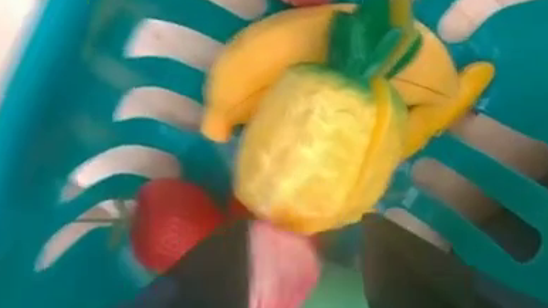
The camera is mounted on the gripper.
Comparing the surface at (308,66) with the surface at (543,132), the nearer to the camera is the surface at (308,66).
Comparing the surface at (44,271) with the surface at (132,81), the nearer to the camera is the surface at (44,271).
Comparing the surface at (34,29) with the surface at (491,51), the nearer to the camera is the surface at (34,29).
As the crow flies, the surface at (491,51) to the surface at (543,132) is 0.038 meters.
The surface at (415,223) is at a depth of 0.209 meters.
